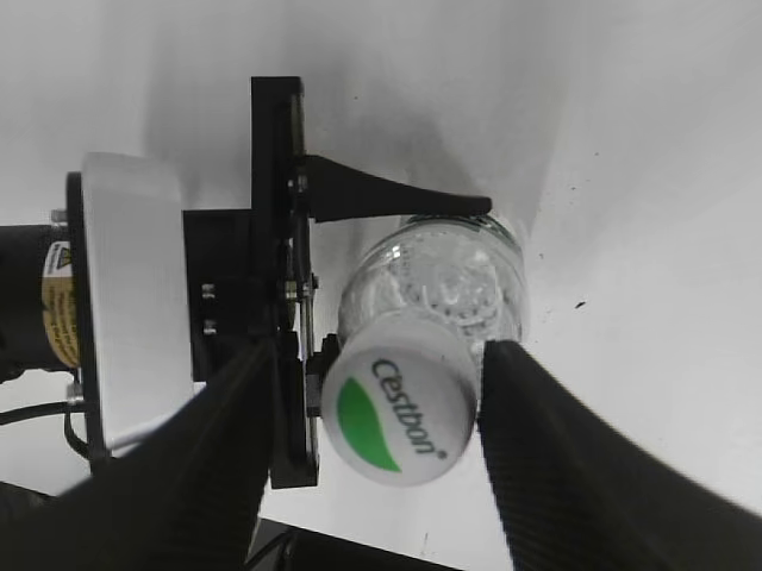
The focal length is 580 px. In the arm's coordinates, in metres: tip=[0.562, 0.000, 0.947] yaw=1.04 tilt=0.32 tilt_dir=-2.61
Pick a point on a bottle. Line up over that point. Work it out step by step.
Bottle: at (437, 292)
Where the gripper would land: (378, 385)
Gap right in the image ≈ 0.004 m
Gap up in the image ≈ 0.005 m
Image right, in the arm's axes = (cos(yaw), sin(yaw)) = (cos(1.04), sin(1.04)) = (0.506, 0.862)
Image up, in the arm's axes = (-sin(yaw), cos(yaw)) = (-0.862, 0.506)
Move = gap right * image right + gap up * image up = 0.004 * (0.506, 0.862) + 0.005 * (-0.862, 0.506) = (-0.002, 0.006) m
Target = tip + move = (0.562, 0.000) + (-0.002, 0.006) = (0.560, 0.006) m
Length of the move = sqrt((-0.002)^2 + 0.006^2) = 0.006 m
Lined up already (within 0.02 m)? 0.006 < 0.02, so yes
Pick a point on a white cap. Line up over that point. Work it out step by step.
White cap: at (400, 395)
Where the gripper would land: (378, 385)
Gap right in the image ≈ 0.006 m
Gap up in the image ≈ 0.004 m
Image right, in the arm's axes = (cos(yaw), sin(yaw)) = (cos(1.04), sin(1.04)) = (0.506, 0.862)
Image up, in the arm's axes = (-sin(yaw), cos(yaw)) = (-0.862, 0.506)
Move = gap right * image right + gap up * image up = 0.006 * (0.506, 0.862) + 0.004 * (-0.862, 0.506) = (0.000, 0.007) m
Target = tip + move = (0.562, 0.000) + (0.000, 0.007) = (0.562, 0.007) m
Length of the move = sqrt(0.000^2 + 0.007^2) = 0.007 m
Lined up already (within 0.02 m)? 0.007 < 0.02, so yes
